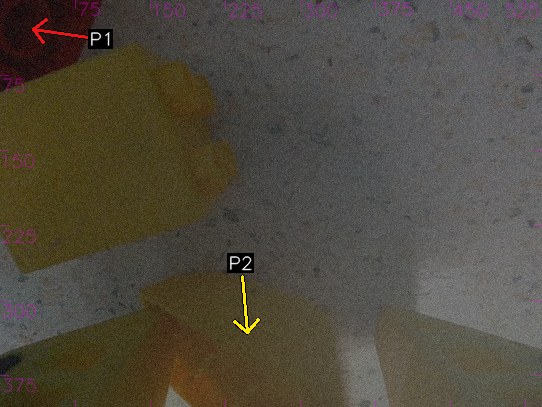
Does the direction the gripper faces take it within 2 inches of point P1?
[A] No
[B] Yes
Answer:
A
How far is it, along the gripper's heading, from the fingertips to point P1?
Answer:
0.4 inches
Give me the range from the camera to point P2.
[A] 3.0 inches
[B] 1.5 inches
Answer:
A
